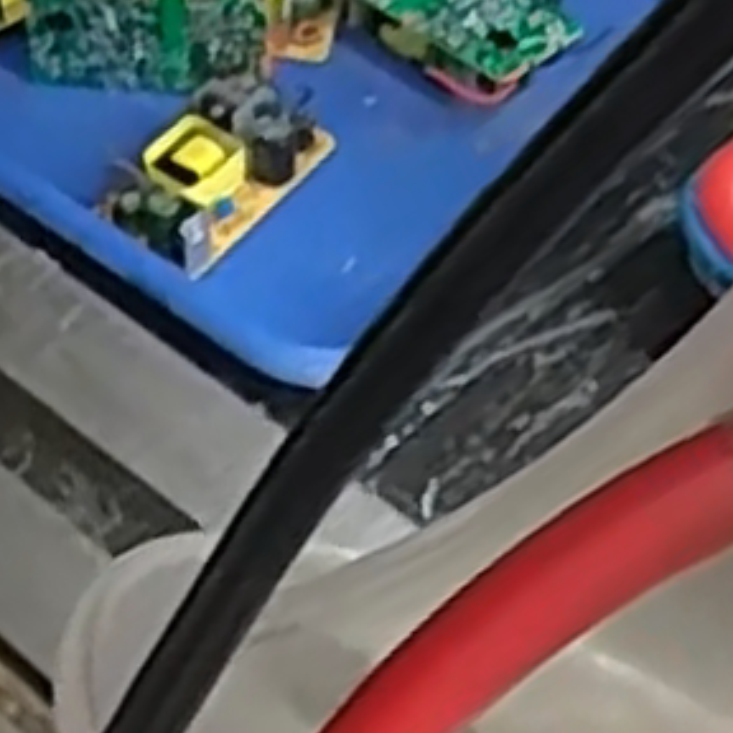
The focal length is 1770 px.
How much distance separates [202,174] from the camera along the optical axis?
1.654 feet

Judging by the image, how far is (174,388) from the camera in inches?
13.26

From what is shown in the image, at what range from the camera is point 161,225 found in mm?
493

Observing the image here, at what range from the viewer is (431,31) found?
1.805ft

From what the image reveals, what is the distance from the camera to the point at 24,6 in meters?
0.553

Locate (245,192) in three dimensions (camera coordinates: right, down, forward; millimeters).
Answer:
(-35, -50, 511)

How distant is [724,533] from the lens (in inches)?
5.71

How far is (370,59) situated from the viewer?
1.895 ft

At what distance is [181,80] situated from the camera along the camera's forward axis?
54.6 cm

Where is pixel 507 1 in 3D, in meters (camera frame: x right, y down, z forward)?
(0.045, -0.116, 0.564)

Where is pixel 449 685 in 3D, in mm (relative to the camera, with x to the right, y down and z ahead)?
(6, 26, 147)

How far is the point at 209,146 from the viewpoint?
50.9 cm
